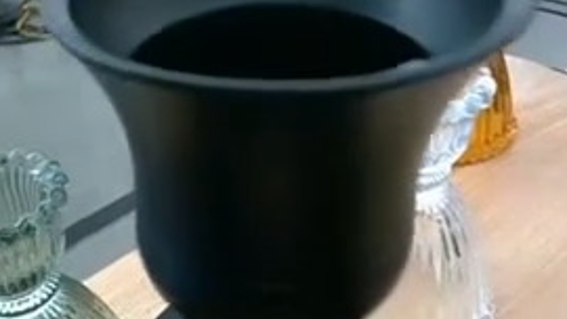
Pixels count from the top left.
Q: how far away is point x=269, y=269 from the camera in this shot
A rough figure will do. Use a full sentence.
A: The picture puts point x=269, y=269 at a depth of 6 centimetres.
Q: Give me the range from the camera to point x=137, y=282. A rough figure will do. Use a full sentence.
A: The picture puts point x=137, y=282 at a depth of 25 centimetres.
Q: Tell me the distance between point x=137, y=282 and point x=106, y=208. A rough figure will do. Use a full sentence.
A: Taking depth into account, point x=137, y=282 and point x=106, y=208 are 167 centimetres apart.
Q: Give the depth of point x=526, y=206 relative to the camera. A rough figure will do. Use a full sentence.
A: The scene depth at point x=526, y=206 is 29 centimetres.
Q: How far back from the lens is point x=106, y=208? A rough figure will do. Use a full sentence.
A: The scene depth at point x=106, y=208 is 186 centimetres.
